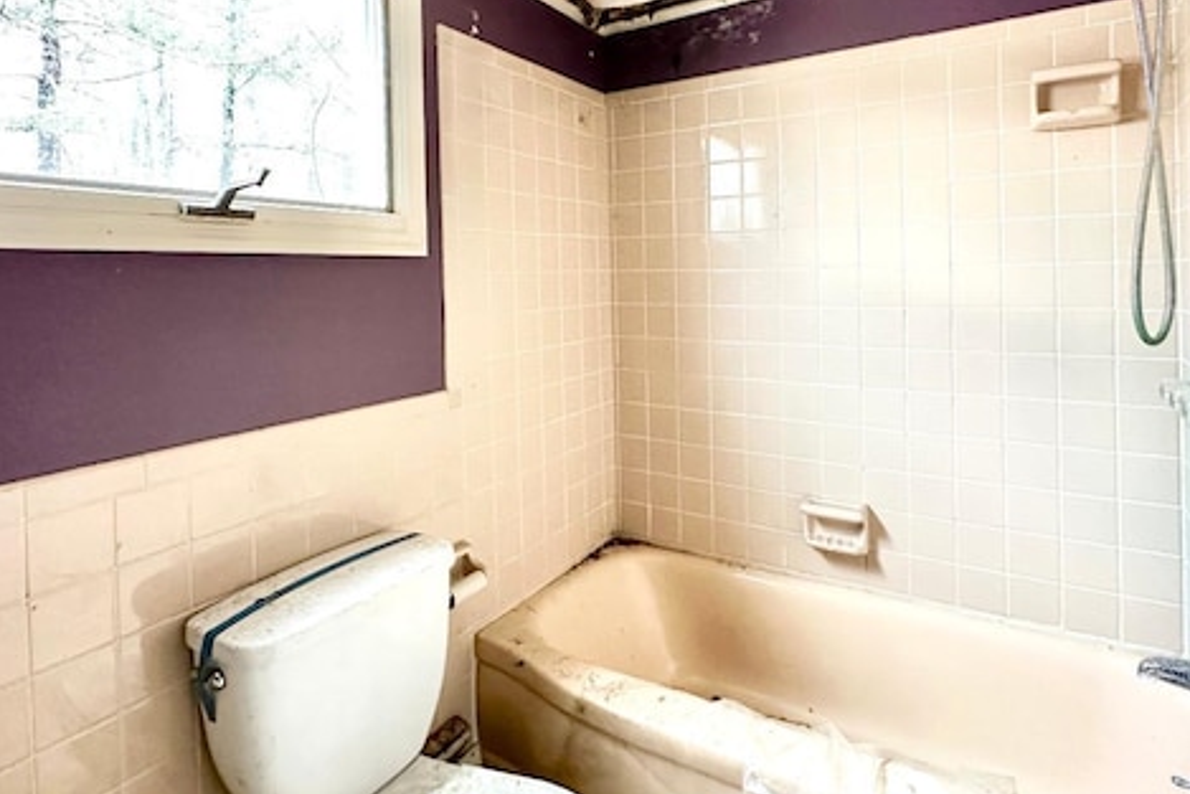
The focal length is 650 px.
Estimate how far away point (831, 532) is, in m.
1.938
